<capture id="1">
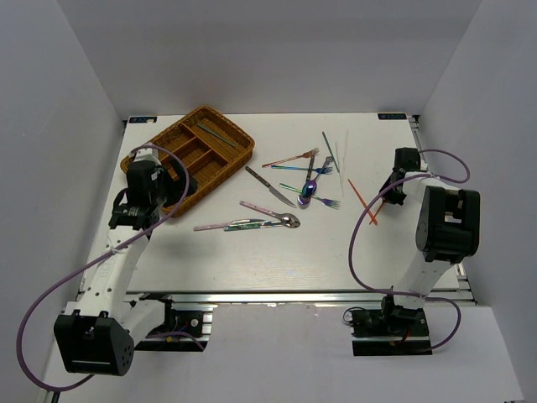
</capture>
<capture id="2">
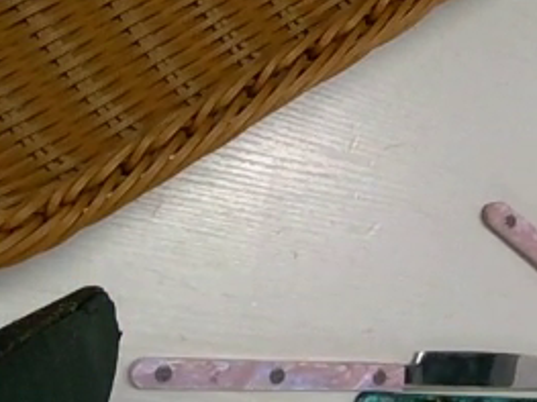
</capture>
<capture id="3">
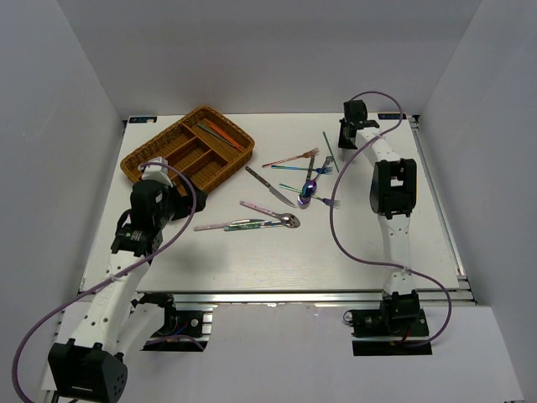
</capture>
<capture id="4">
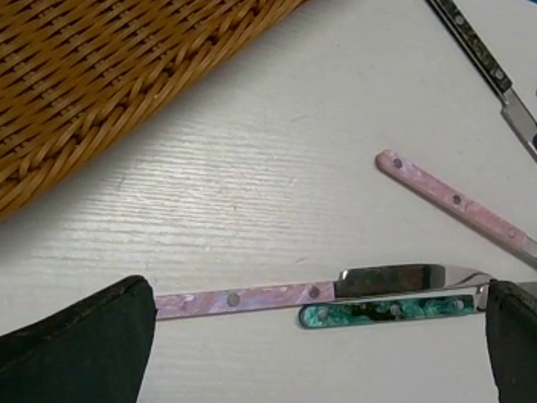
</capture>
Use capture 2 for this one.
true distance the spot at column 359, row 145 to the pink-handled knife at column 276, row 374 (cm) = 10
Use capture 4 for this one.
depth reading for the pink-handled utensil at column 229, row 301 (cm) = 32
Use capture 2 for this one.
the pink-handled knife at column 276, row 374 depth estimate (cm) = 33
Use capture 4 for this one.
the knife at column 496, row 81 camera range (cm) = 40
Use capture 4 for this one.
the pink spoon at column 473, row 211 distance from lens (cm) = 37
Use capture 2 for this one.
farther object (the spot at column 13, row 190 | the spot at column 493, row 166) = spot at column 493, row 166
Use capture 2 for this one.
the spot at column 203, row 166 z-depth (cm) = 33
